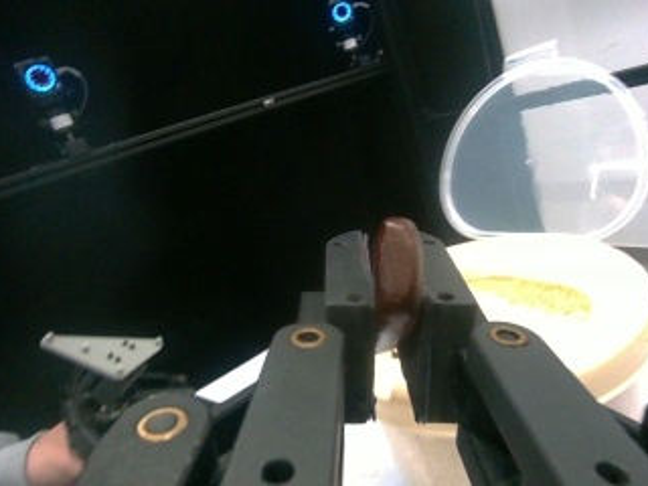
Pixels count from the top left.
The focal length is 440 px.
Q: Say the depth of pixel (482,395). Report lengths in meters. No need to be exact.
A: Somewhere near 0.07 m.
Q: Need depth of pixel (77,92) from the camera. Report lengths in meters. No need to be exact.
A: Maybe 1.07 m.
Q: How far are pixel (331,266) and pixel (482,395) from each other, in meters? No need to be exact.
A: Somewhere around 0.04 m.
